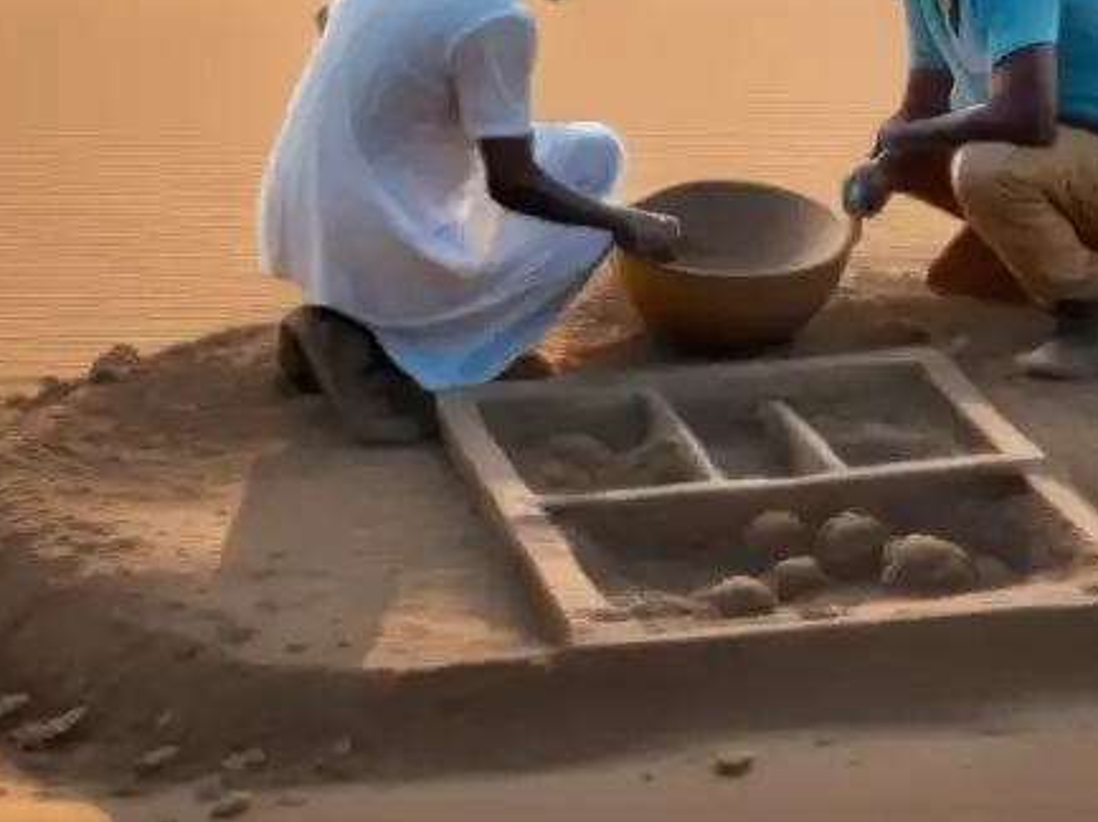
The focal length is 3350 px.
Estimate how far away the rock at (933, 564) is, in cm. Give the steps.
Opposite edges: (881, 564), (976, 568)
Actual span ≈ 17.4 cm
Span in the image = sqrt((976 - 881)^2 + (568 - 564)^2) = 95 px
Distance = focal length * actual span / span in the image = 3350 * 17.4 / 95 = 613.6 cm
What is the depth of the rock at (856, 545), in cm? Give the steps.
Opposite edges: (815, 539), (891, 539)
Actual span ≈ 14.2 cm
Span in the image = 891 - 815 = 76 px
Distance = focal length * actual span / span in the image = 3350 * 14.2 / 76 = 625.9 cm
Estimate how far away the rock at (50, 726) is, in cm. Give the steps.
Opposite edges: (12, 739), (88, 714)
Actual span ≈ 13.2 cm
Span in the image = sqrt((88 - 12)^2 + (739 - 714)^2) = 80 px
Distance = focal length * actual span / span in the image = 3350 * 13.2 / 80 = 552.8 cm
